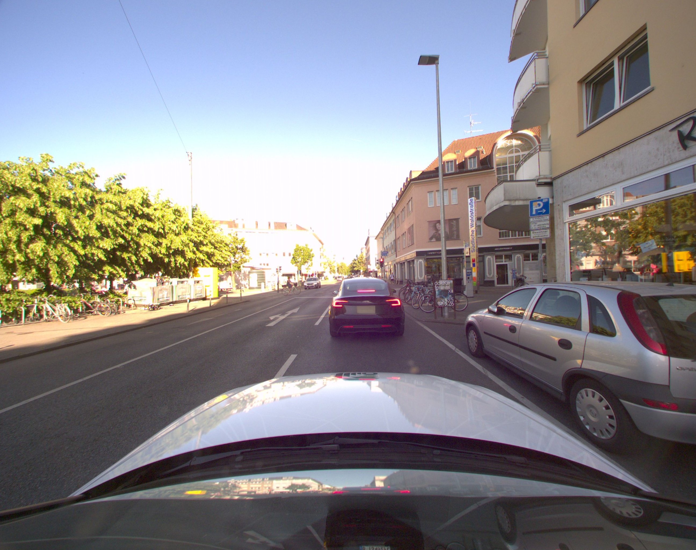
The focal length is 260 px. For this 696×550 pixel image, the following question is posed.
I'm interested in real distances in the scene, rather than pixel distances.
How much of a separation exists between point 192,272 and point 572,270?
2205cm

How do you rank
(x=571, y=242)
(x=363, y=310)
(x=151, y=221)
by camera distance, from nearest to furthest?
(x=363, y=310) < (x=571, y=242) < (x=151, y=221)

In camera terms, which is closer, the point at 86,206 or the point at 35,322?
the point at 35,322

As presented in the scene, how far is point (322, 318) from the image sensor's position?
30.6 ft

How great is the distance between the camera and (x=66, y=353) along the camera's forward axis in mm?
6070

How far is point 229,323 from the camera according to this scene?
30.1 feet

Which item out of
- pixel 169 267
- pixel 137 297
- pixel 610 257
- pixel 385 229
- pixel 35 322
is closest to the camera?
pixel 610 257

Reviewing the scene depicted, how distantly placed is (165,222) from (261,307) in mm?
8682

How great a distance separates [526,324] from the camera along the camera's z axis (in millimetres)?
3256

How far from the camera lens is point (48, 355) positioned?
599 cm

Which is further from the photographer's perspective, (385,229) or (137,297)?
(385,229)

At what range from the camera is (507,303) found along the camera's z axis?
12.6ft

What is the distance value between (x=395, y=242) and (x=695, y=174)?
34666 mm

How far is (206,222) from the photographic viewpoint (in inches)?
779

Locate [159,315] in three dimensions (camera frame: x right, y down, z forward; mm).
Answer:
(-8976, 1914, 12096)

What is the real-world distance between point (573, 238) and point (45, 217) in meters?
19.3

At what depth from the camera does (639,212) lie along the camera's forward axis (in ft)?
35.8

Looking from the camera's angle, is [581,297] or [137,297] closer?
[581,297]

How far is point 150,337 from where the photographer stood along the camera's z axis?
7.38 meters

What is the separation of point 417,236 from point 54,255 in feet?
83.1

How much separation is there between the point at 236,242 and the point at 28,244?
79.3ft

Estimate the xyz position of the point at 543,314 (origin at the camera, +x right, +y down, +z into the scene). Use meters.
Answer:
(2.29, 0.49, 3.12)

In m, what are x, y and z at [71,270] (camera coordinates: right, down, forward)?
(-12.11, -0.14, 11.22)
